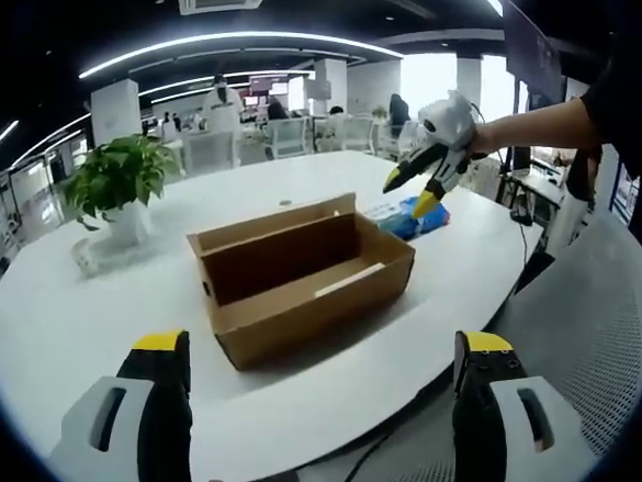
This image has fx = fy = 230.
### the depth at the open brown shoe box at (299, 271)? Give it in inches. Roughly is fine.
about 16 in

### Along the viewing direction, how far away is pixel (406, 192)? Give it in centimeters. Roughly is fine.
about 76 cm

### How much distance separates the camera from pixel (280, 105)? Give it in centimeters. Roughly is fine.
about 261 cm

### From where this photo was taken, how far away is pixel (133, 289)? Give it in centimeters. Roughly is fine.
about 37 cm

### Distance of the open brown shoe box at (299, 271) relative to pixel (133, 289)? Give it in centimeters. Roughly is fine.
about 36 cm

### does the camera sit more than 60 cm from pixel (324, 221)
no

